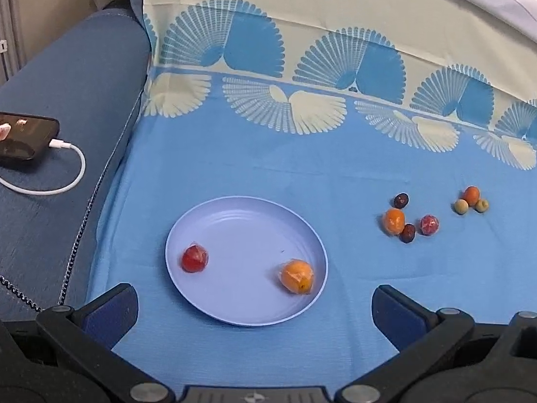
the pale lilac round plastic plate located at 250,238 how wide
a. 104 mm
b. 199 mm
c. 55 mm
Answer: b. 199 mm
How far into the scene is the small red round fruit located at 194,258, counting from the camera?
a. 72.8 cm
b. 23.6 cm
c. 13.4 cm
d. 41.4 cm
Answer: d. 41.4 cm
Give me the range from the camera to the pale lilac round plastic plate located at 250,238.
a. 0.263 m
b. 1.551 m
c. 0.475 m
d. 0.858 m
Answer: c. 0.475 m
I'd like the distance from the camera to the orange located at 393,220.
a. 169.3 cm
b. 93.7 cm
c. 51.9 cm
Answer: c. 51.9 cm
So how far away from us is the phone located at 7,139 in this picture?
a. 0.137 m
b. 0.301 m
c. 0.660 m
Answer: b. 0.301 m
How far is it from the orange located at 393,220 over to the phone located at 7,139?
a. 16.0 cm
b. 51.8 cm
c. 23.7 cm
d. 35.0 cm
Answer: b. 51.8 cm
